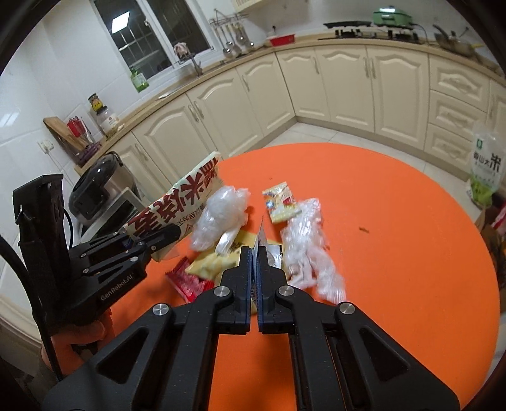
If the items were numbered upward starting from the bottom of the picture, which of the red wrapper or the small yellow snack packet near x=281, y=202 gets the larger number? The small yellow snack packet
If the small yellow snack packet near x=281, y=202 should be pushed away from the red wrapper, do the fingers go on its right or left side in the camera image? Left
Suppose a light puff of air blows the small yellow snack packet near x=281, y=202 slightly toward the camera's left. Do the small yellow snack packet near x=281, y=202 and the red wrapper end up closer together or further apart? Closer together
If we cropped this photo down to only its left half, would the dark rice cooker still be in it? Yes
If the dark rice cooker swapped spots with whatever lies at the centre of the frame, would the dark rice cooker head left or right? Right
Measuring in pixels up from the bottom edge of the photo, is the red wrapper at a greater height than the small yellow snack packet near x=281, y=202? No
